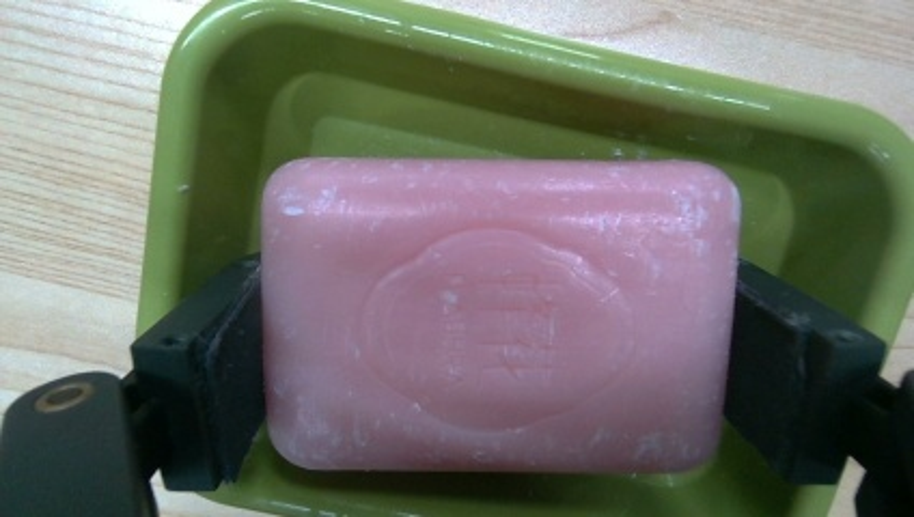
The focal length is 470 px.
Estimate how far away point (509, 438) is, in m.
0.07
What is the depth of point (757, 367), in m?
0.07
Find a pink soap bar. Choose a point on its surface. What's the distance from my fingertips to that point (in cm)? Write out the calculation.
Where the fingertips would meet: pixel (493, 285), depth ~ 11.2 cm
Pink soap bar: pixel (499, 294), depth ~ 6.8 cm
Forward = object depth - fingertip depth = 6.8 - 11.2 = -4.4 cm
Right of the fingertips ~ -0.3 cm
Down from the fingertips ~ -0.1 cm
Straight-line distance = sqrt(forward**2 + right**2 + down**2) = sqrt((-4.4)**2 + (-0.3)**2 + (-0.1)**2) = 4.4 cm
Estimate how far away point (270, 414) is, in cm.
7.5
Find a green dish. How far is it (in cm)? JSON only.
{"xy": [330, 78], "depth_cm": 9.1}
